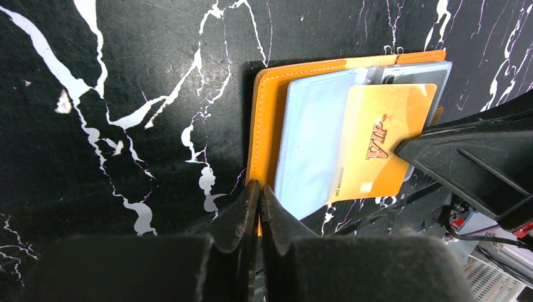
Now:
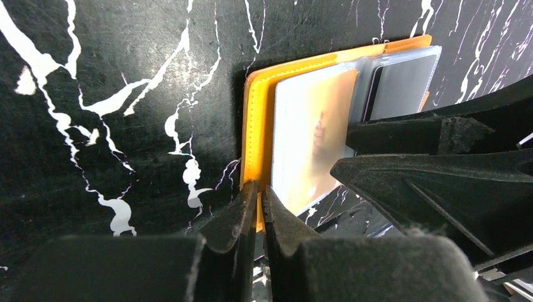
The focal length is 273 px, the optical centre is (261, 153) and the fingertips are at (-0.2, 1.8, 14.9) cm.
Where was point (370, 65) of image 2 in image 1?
[381, 73]
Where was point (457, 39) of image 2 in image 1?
[481, 41]
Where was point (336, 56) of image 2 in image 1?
[346, 62]
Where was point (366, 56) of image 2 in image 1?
[377, 65]
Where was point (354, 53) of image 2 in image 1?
[364, 61]
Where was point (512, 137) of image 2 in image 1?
out of view
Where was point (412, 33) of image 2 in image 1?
[427, 39]
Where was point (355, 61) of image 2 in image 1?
[366, 69]
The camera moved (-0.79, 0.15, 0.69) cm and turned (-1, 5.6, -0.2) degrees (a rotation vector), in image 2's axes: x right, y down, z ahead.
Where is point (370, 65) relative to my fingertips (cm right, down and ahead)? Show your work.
In image 1: (381, 73)
Lens distortion: small
Corrected for the turn = (381, 73) rotated by (1, -5.6, 0.2) degrees = (351, 71)
Shift in x = 351 − 370 = -19 px
Pixels from centre = 351 − 261 = 90 px
Depth = (focal length × move right − pixels from centre × move ahead) ÷ shift = (273 × (-0.79) − 90 × 0.69) ÷ (-19) = (-215.67 − 62.1) ÷ (-19) = -277.77 ÷ (-19) = 14.6 cm
Right of the camera = (x − centre x) × depth ÷ focal length = (370 − 261) × 14.6 ÷ 273 = 5.8 cm
Down from the camera = (y − centre y) × depth ÷ focal length = (65 − 153) × 14.6 ÷ 273 = -4.7 cm
Offset = (right, down, depth) − fingertips = (5.8, -4.7, 14.6) − (-0.2, 1.8, 14.9) = (6.0, -6.5, -0.3) cm
Between the fingers? no
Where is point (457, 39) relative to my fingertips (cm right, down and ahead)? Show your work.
In image 1: (481, 41)
Lens distortion: small
Corrected for the turn = (481, 41) rotated by (1, -5.6, 0.2) degrees = (442, 44)
Shift in x = 442 − 457 = -15 px
Pixels from centre = 442 − 261 = 181 px
Depth = (focal length × move right − pixels from centre × move ahead) ÷ shift = (273 × (-0.79) − 181 × 0.69) ÷ (-15) = (-215.67 − 124.89) ÷ (-15) = -340.56 ÷ (-15) = 22.7 cm
Right of the camera ≈ 16.6 cm
Down from the camera ≈ -9.7 cm
Offset = (right, down, depth) − fingertips = (16.6, -9.7, 22.7) − (-0.2, 1.8, 14.9) = (16.8, -11.5, 7.8) cm
Between the fingers? no
